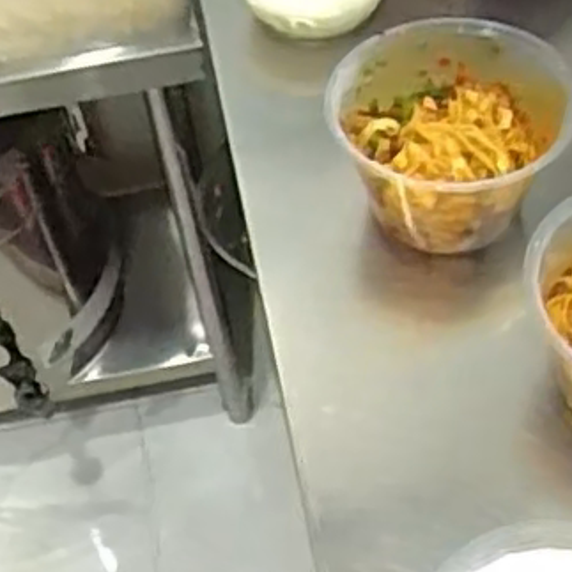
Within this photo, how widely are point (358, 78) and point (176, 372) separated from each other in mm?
834

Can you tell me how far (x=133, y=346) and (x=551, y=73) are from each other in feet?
2.870

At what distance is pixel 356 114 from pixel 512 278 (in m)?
0.140

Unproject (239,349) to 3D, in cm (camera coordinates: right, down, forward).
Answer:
(-6.8, 9.5, 152.1)

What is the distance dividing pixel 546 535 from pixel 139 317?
3.672 ft

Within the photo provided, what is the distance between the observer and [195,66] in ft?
3.226

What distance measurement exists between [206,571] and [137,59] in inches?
29.19

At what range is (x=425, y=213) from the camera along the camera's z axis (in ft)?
2.009

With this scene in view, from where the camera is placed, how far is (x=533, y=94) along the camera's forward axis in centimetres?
65.7

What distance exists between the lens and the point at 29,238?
1359 mm

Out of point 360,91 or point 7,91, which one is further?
point 7,91

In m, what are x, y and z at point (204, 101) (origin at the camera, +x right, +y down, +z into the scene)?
(-0.079, -0.178, 1.030)

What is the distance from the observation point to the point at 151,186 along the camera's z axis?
5.048 feet

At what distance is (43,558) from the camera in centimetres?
144.0

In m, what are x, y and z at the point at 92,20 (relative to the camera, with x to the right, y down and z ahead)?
(-0.167, -0.229, 0.923)

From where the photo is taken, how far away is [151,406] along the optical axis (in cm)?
156.5

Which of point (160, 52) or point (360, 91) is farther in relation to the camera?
point (160, 52)

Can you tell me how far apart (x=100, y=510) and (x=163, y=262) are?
0.371 meters

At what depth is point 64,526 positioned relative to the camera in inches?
57.21

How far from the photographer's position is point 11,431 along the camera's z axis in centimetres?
155.5
